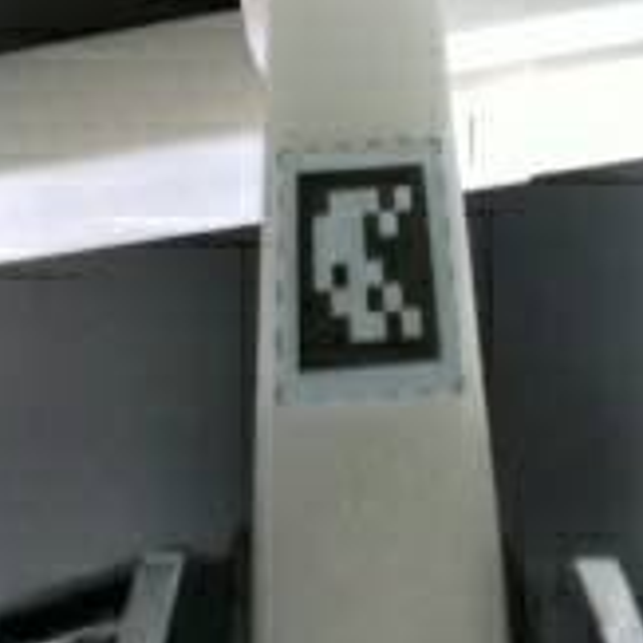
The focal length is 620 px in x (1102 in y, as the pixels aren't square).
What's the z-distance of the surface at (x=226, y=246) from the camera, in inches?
9.0 in
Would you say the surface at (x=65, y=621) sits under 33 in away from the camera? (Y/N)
Y
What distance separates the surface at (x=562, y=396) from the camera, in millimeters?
268 mm
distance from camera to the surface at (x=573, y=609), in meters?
0.077 m
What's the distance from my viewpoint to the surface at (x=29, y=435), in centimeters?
29.7 cm
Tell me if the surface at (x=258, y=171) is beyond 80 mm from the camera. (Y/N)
Y
